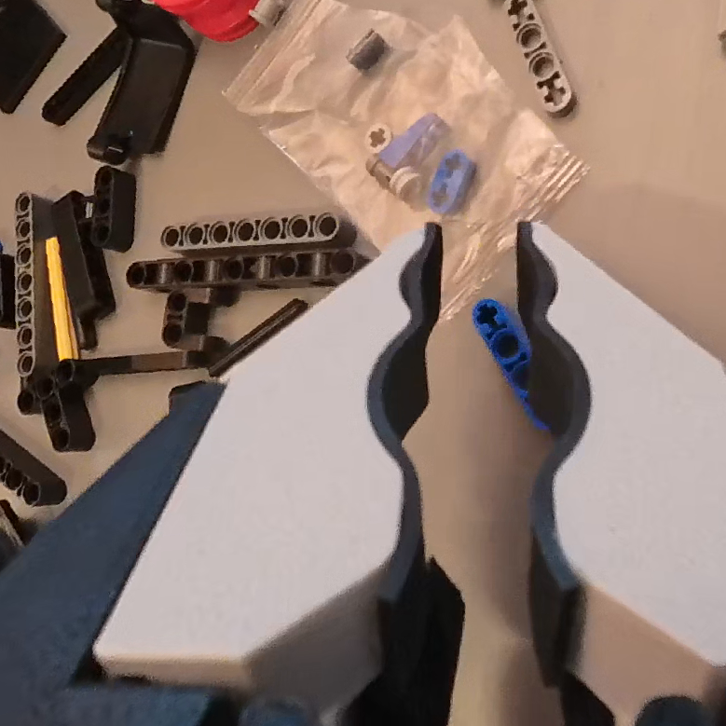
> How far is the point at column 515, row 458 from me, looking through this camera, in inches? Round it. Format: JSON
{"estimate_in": 6}
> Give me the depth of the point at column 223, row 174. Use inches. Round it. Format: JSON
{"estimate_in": 8}
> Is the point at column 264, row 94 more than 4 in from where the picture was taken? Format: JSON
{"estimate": true}
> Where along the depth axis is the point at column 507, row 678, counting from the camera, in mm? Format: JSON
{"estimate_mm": 155}
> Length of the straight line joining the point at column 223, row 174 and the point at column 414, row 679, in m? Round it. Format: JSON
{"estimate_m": 0.13}
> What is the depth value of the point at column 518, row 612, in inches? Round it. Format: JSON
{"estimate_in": 6}
